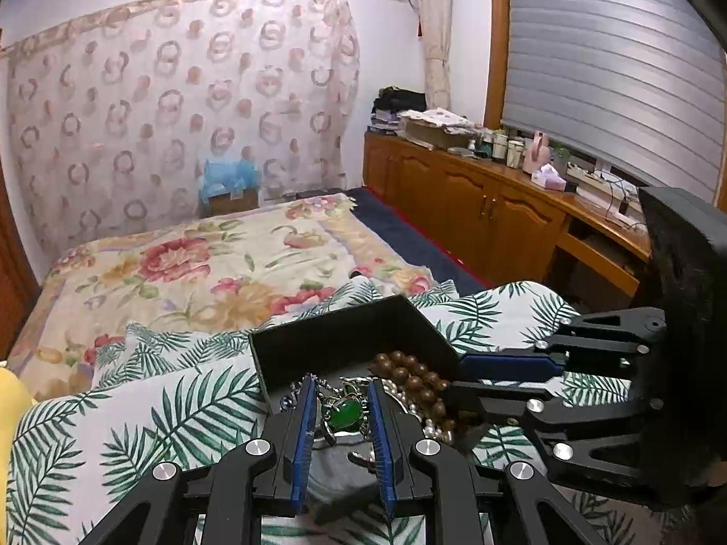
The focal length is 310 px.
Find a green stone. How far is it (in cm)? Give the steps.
Pixel: (344, 417)
Edge pixels: (344, 398), (344, 429)
Apparent size = 429 − 398 = 31 px
True size ≈ 2.1 cm
Depth = focal length × true size / apparent size = 310 × 2.1 / 31 = 21.0 cm
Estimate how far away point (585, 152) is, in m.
1.05
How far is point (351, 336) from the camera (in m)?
0.24
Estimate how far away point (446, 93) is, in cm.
156.9
